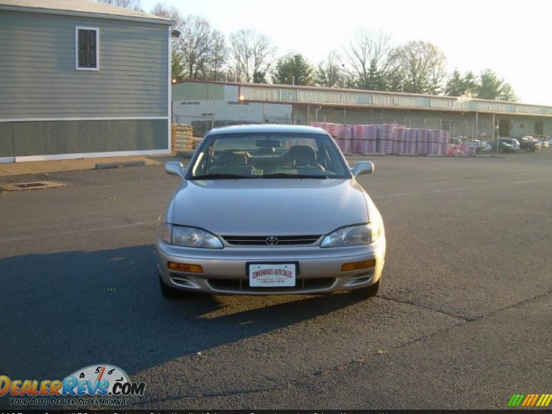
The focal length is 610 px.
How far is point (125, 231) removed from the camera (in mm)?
8440

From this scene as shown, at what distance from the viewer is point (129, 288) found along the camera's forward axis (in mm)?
5635

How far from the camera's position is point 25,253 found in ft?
23.3

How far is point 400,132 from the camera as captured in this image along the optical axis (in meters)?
35.8

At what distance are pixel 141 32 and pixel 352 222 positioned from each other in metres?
18.7

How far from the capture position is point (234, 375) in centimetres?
374

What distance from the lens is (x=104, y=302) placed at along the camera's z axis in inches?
205

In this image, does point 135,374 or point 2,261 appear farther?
point 2,261

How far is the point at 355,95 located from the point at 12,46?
34.4 m

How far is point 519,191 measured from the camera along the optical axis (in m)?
14.4

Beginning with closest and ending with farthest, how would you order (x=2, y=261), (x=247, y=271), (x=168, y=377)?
(x=168, y=377)
(x=247, y=271)
(x=2, y=261)

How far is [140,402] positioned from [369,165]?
373cm

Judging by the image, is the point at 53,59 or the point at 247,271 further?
the point at 53,59

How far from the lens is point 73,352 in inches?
160

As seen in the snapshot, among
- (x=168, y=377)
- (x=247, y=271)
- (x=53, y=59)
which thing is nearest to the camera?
(x=168, y=377)

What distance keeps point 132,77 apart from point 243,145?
16295mm

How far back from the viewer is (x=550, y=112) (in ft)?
241

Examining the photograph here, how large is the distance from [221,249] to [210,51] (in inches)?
2994

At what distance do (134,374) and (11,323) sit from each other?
147cm

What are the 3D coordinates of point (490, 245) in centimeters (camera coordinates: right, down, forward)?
(270, 48, 770)

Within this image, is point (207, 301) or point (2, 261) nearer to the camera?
point (207, 301)

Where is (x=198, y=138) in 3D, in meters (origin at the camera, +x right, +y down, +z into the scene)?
(-3.74, -3.28, 29.51)

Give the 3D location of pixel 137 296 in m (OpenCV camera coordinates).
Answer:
(-1.21, 0.78, 5.39)
